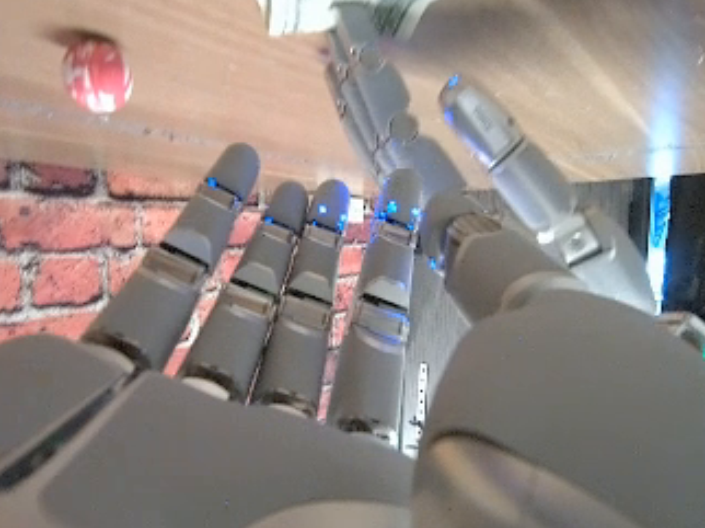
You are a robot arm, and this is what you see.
Q1. Looking at the red ball, how wide is it?
A1. ~29 mm

